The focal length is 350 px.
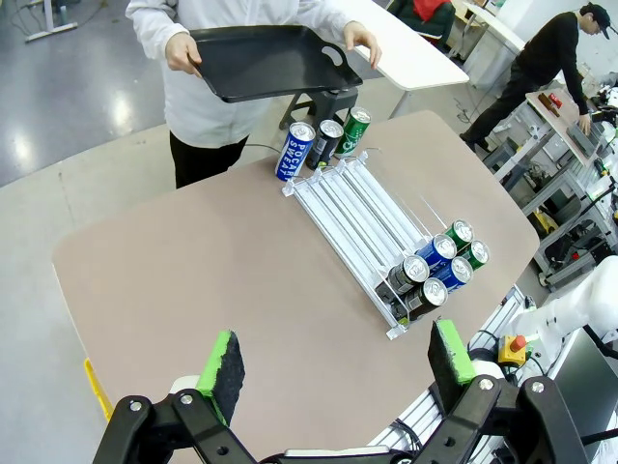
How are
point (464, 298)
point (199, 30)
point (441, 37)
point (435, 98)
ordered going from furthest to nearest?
1. point (435, 98)
2. point (441, 37)
3. point (464, 298)
4. point (199, 30)

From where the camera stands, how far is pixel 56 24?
2.161 meters

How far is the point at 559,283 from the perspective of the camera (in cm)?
219.9

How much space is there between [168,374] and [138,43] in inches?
113.23

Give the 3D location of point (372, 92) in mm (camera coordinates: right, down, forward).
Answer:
(465, -1270, 2630)

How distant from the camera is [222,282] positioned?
1.973 ft

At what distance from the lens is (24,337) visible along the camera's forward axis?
112.1cm

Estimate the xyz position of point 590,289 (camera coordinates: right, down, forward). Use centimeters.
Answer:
(74.1, 11.1, 72.7)

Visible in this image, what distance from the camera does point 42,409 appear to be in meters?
1.024

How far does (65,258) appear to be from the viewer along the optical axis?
0.516m

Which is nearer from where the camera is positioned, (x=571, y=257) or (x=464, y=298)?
(x=464, y=298)

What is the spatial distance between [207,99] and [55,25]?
3179mm

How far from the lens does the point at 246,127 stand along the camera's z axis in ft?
3.079

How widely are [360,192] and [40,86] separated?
2.579 meters

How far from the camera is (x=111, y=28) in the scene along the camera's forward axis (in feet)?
7.608

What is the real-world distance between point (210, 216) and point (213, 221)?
14 millimetres

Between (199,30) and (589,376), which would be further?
(589,376)

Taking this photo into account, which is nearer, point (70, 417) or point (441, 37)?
point (70, 417)

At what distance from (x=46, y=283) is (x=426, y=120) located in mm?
1721

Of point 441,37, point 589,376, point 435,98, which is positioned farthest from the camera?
point 435,98

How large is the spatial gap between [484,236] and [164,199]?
2.636 feet

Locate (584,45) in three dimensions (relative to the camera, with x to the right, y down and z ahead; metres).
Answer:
(2.875, -2.155, 2.428)

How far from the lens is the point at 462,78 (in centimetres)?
138.2
